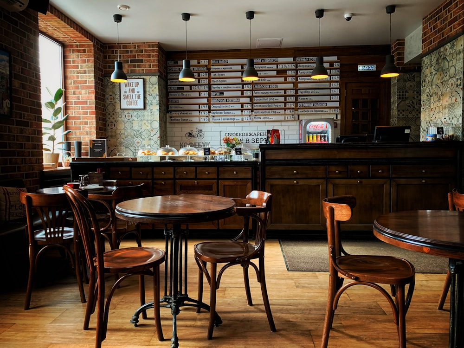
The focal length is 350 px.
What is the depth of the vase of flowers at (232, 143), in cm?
598.0
